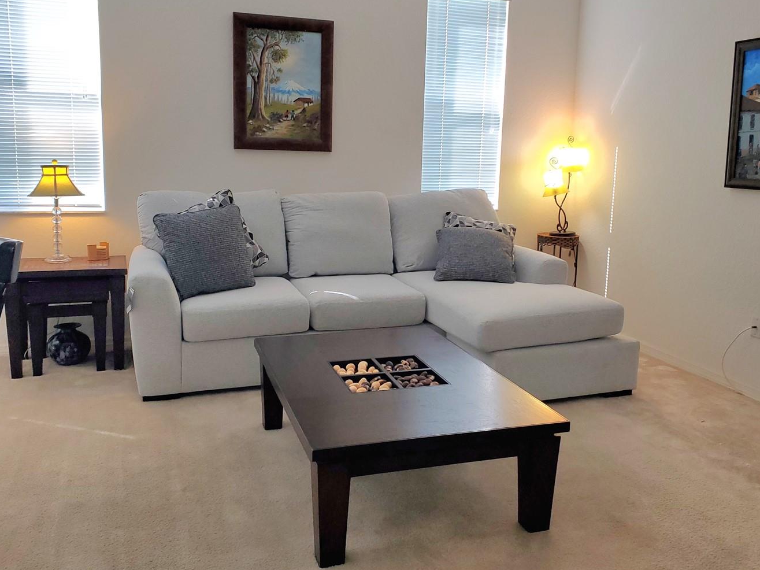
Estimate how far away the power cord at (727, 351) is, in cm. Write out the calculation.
Edges: (751, 324), (731, 389)
Physical size ≈ 36.7 cm
Size in pixels = √((751 - 731)² + (389 - 324)²) = 68 px
Focal length ≈ 690 px
Distance = focal length · physical size / size in pixels = 690 · 36.7 / 68 = 372.4 cm
